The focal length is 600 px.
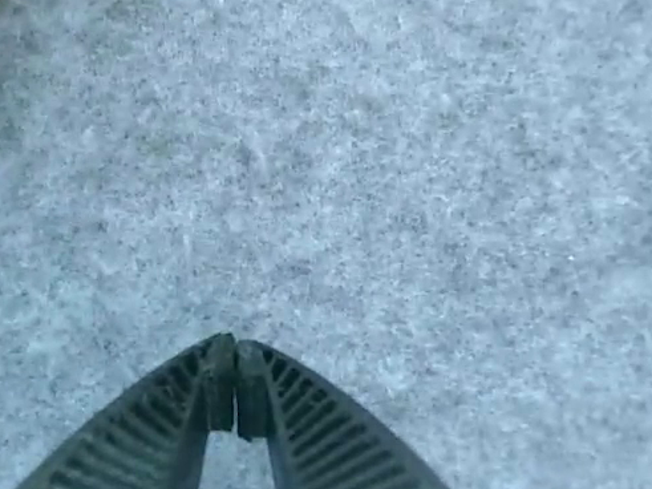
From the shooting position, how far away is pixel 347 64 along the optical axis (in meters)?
0.15

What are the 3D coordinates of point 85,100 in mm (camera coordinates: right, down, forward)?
(-64, -39, 160)

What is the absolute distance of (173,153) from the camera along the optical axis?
155 millimetres

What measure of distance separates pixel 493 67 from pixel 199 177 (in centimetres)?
7.9

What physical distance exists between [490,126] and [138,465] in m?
0.11

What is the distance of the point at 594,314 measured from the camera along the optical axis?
14.3 cm

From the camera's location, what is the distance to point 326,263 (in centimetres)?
14.8

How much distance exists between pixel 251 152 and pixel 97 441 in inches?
3.17

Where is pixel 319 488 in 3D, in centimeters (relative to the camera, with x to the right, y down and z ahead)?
(-0.1, 3.8, 9.3)

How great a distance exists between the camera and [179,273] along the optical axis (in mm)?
151

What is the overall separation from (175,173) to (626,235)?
11.1 cm

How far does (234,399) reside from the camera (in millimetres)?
121

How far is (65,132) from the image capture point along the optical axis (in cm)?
15.9

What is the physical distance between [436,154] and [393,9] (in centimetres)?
4.0

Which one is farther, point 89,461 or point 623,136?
point 623,136

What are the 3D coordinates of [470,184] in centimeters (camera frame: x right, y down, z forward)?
(3.5, -1.5, 14.7)

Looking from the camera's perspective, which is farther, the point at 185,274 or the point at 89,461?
the point at 185,274

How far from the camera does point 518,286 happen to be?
0.472 ft

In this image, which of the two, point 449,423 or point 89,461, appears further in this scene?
point 449,423

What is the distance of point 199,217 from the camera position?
5.99 inches

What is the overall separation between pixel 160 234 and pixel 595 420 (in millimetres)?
113
